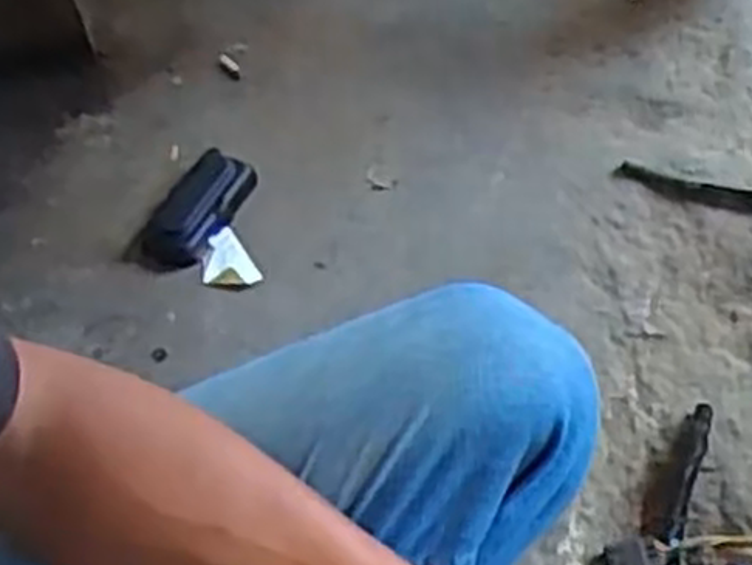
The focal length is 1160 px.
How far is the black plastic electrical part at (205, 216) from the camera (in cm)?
95.2
